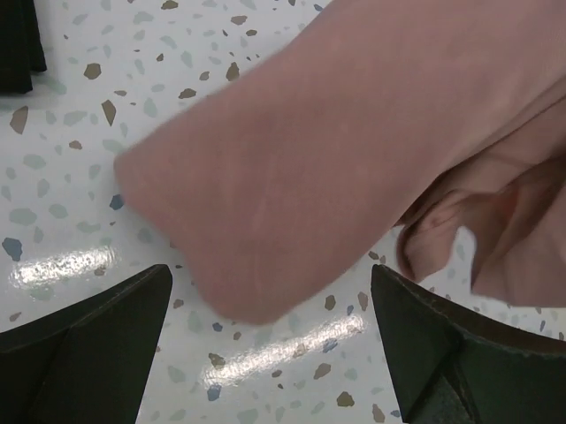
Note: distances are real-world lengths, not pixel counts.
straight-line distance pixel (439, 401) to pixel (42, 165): 35.0 centimeters
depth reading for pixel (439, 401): 8.4 centimeters
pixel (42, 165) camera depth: 30.5 centimeters
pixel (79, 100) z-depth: 32.5 centimeters
